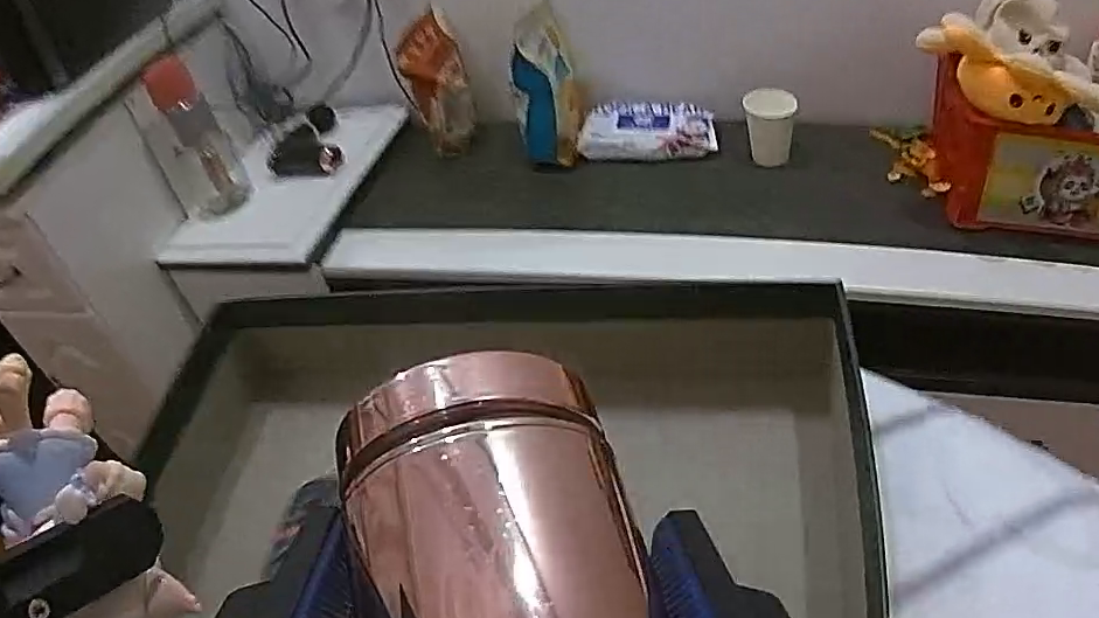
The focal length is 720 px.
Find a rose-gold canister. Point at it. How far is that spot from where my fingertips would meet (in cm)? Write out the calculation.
Where the fingertips would meet: at (506, 544), depth ≈ 12.9 cm
Rose-gold canister: at (496, 549), depth ≈ 8.9 cm
Forward = object depth - fingertip depth = 8.9 - 12.9 = -4.0 cm
Right of the fingertips ≈ -0.2 cm
Down from the fingertips ≈ -1.1 cm
Distance = √(forward² + right² + down²) = √((-4.0)² + (-0.2)² + (-1.1)²) = 4.2 cm
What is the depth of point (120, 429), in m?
1.20
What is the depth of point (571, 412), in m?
0.10
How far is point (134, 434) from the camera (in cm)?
119.4
